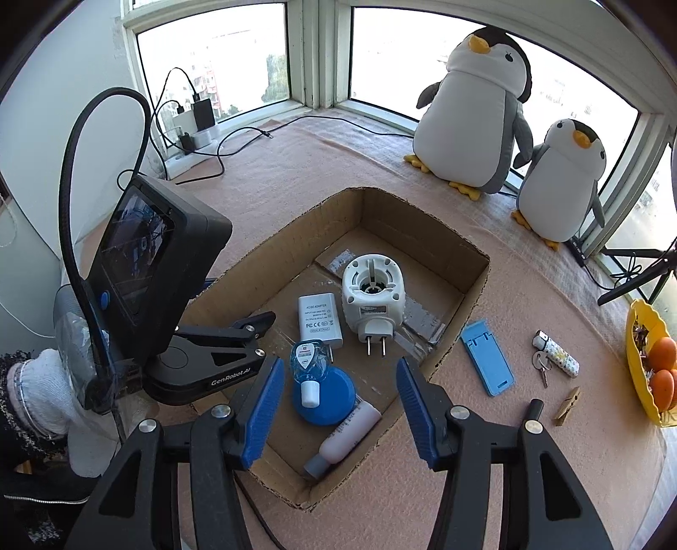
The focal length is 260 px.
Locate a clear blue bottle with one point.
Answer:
(309, 364)

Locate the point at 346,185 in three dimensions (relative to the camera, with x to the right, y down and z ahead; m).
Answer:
(0.010, -0.160, 0.366)

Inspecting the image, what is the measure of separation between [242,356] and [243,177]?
338 millimetres

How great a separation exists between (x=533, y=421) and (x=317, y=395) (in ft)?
0.463

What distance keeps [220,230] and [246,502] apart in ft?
0.692

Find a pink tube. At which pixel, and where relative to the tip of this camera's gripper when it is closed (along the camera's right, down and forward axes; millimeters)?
(351, 432), offset (8, 65, 44)

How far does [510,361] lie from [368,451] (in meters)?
0.189

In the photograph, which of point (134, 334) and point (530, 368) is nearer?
point (134, 334)

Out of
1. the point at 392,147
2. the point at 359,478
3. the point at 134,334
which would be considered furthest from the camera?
the point at 392,147

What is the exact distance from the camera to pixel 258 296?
24.4 cm

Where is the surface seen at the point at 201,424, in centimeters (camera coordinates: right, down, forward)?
(-4.3, 4.1, 6.6)

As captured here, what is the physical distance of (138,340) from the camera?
9.0 cm

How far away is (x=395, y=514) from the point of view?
15.5 centimetres

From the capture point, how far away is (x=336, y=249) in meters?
0.289

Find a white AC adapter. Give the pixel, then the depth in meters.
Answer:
(317,320), 0.222 meters

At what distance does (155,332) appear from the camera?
0.097 meters

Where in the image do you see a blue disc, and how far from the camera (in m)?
(334, 402), 0.187 m

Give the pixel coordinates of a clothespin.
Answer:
[567,406]

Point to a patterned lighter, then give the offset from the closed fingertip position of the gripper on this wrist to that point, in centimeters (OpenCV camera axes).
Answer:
(559,353), offset (25.3, 3.3, 8.8)

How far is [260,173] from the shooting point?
38.8cm

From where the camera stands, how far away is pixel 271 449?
0.585 ft

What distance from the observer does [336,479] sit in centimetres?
13.4

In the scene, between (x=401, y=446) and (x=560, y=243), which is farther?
(x=560, y=243)
